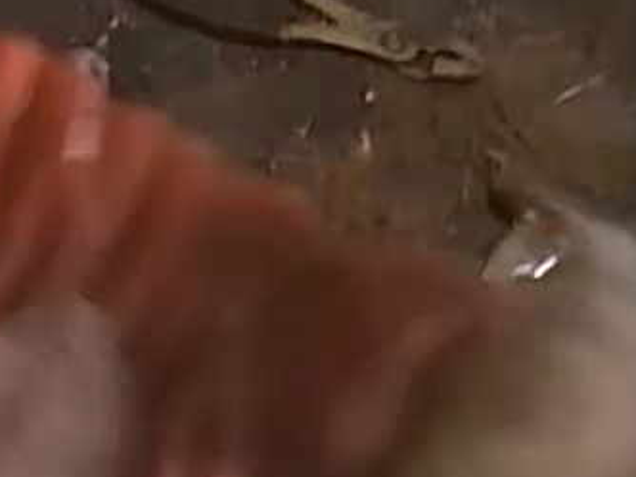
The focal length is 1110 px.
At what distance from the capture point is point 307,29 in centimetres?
58.4

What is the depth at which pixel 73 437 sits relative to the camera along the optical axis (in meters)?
0.135

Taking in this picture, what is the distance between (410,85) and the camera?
0.586 m

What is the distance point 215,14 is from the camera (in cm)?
59.2

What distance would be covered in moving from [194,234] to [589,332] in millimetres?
134

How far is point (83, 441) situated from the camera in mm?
136

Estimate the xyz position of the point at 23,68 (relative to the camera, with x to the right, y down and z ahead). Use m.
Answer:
(-0.070, -0.041, 0.272)

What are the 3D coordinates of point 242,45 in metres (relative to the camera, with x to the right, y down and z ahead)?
(-0.040, -0.103, 0.590)

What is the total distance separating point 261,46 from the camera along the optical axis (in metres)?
0.589

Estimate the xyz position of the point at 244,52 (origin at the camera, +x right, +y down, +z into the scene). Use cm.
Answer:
(-3.9, -10.0, 59.2)

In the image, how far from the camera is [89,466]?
13.6 cm

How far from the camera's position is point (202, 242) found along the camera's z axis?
25.3 centimetres

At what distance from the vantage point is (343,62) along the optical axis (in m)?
0.584
